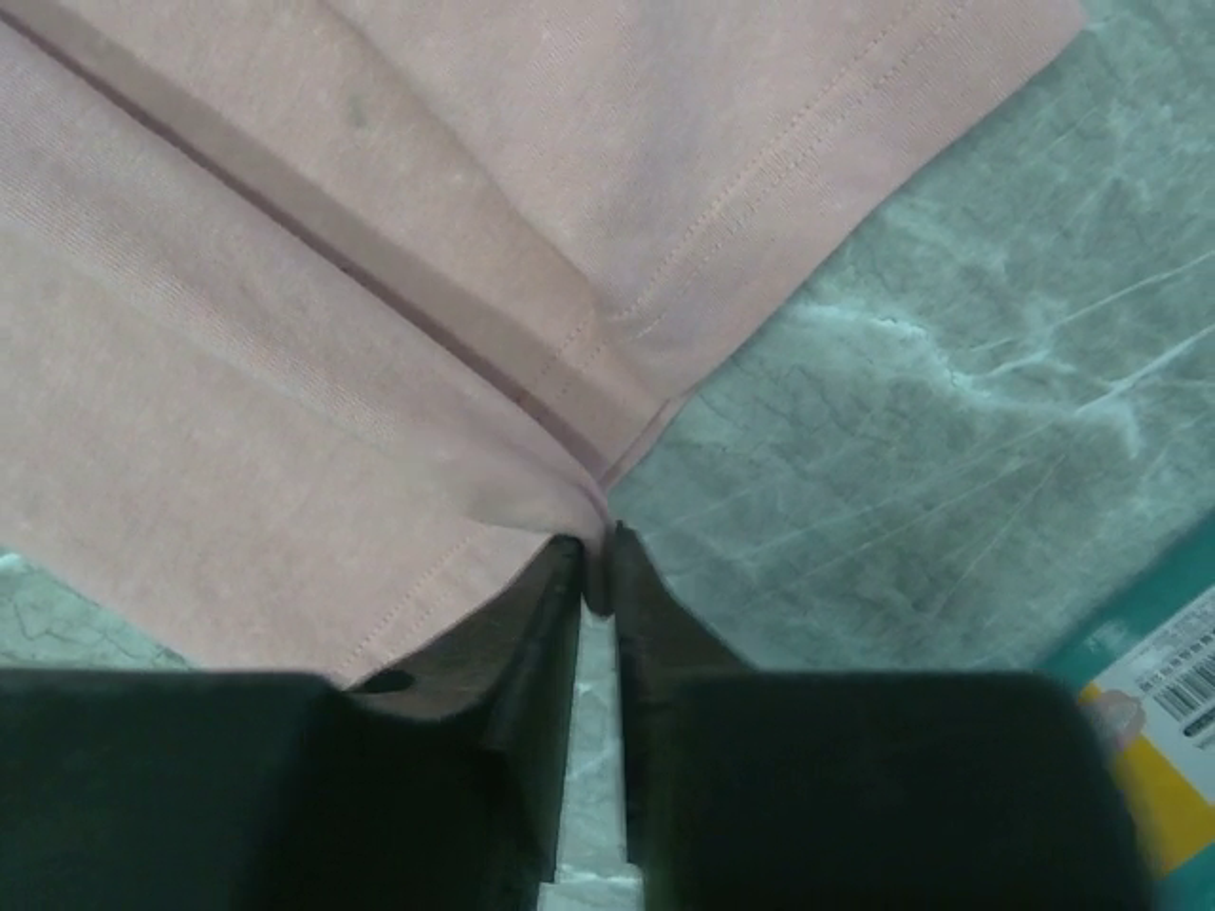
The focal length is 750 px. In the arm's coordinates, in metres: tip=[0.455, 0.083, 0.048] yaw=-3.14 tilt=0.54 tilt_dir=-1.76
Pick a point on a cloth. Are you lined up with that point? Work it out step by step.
Cloth: at (369, 276)
Going straight down, the gripper lands at: (594, 538)
Error right in the picture: about -0.044 m
Error up in the picture: about 0.050 m
Picture right, in the arm's axes = (cos(yaw), sin(yaw)) = (cos(-3.14), sin(-3.14)) = (-1.000, -0.002)
Picture up, in the arm's axes = (-sin(yaw), cos(yaw)) = (0.002, -1.000)
Move = error right * picture right + error up * picture up = -0.044 * (-1.000, -0.002) + 0.050 * (0.002, -1.000) = (0.044, -0.050) m
Goal = tip + move = (0.455, 0.083) + (0.044, -0.050) = (0.499, 0.033) m
Distance to move = sqrt(0.044^2 + (-0.050)^2) = 0.067 m
Lined up (within 0.02 m)? 0.067 >= 0.02, so no
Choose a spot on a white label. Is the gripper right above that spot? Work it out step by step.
White label: at (1166, 674)
Going straight down, the gripper lands at: (594, 538)
Error right in the picture: about 0.139 m
Error up in the picture: about -0.044 m
Picture right, in the arm's axes = (cos(yaw), sin(yaw)) = (cos(-3.14), sin(-3.14)) = (-1.000, -0.002)
Picture up, in the arm's axes = (-sin(yaw), cos(yaw)) = (0.002, -1.000)
Move = error right * picture right + error up * picture up = 0.139 * (-1.000, -0.002) + (-0.044) * (0.002, -1.000) = (-0.139, 0.044) m
Goal = tip + move = (0.455, 0.083) + (-0.139, 0.044) = (0.316, 0.127) m
Distance to move = sqrt((-0.139)^2 + 0.044^2) = 0.146 m
Lined up (within 0.02 m)? 0.146 >= 0.02, so no
